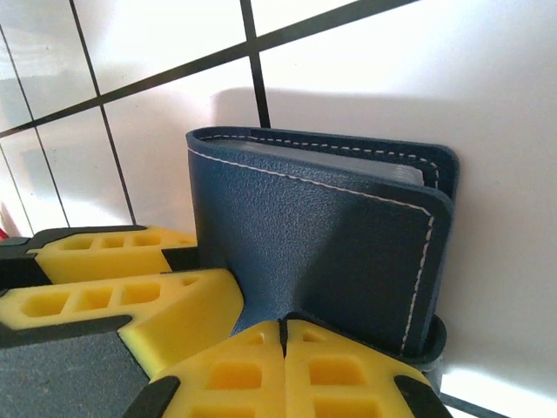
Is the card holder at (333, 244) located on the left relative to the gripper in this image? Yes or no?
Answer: No
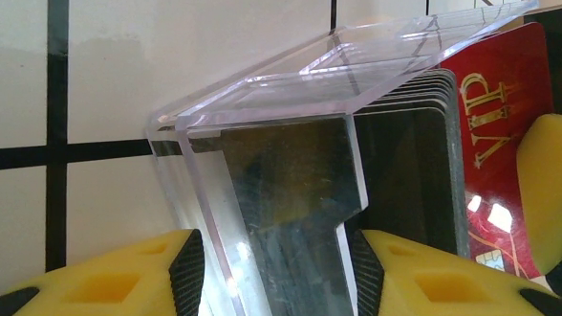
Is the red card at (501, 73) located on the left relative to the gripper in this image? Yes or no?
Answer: No
